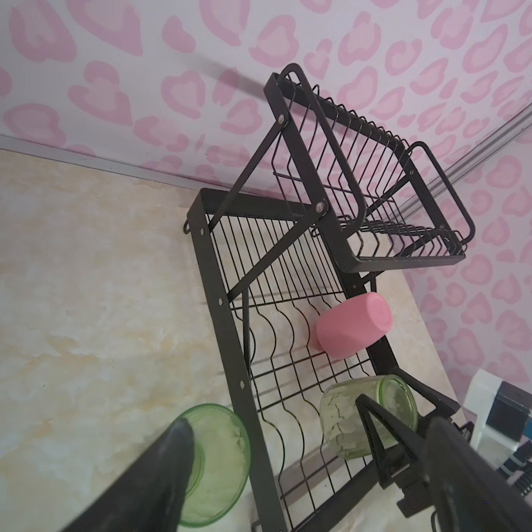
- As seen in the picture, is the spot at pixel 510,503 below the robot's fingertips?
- yes
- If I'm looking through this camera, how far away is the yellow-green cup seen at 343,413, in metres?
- ~0.348 m
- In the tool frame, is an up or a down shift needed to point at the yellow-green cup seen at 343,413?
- down
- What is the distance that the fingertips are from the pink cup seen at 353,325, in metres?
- ~0.350 m
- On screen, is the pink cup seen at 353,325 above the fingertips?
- yes
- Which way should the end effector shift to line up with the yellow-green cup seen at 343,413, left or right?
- right
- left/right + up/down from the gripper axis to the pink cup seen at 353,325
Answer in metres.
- 0.072 m right, 0.180 m down
